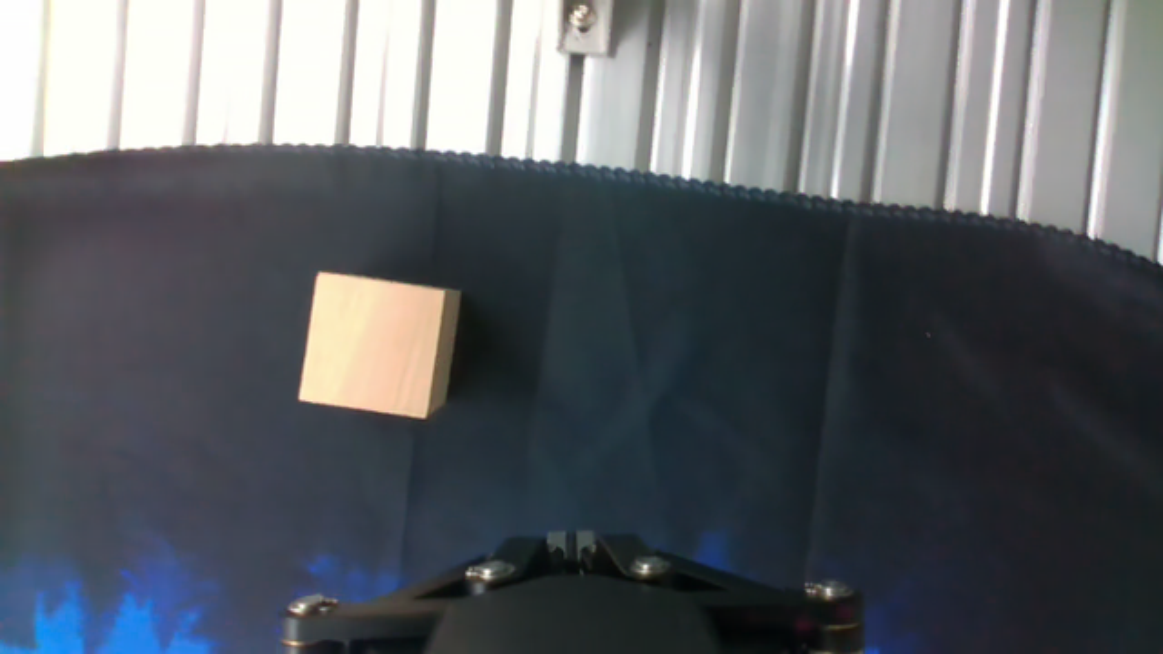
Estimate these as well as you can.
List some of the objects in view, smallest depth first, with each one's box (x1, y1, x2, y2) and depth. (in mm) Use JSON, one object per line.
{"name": "wooden cube", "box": [300, 272, 460, 418], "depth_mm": 379}
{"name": "black cloth mat", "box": [0, 149, 1163, 654], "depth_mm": 431}

